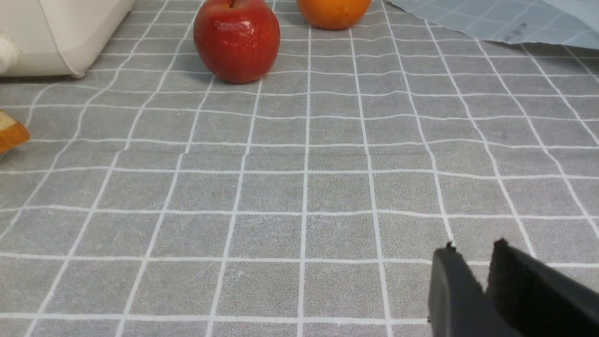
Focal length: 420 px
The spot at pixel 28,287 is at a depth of 0.251 meters.
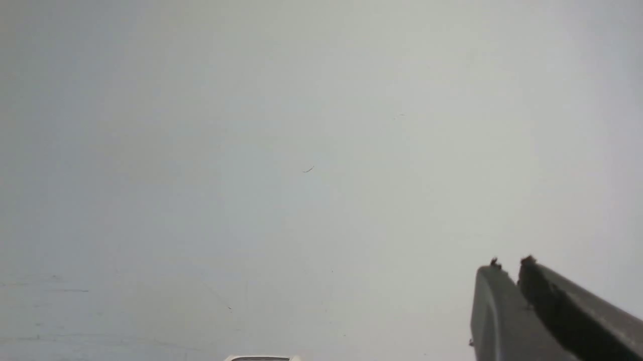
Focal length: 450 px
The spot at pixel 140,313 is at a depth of 0.928 meters.
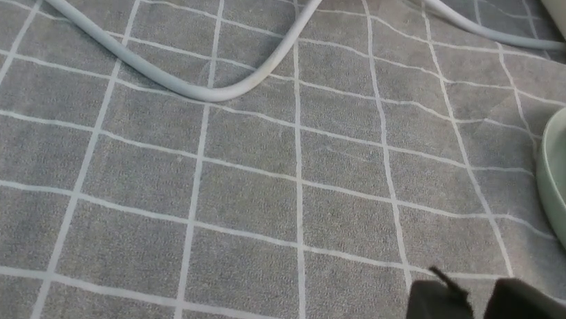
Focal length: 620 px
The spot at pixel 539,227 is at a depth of 0.310 meters.
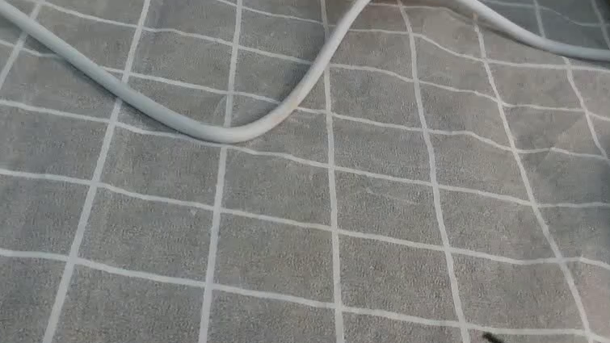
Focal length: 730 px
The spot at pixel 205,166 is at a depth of 0.290 meters.
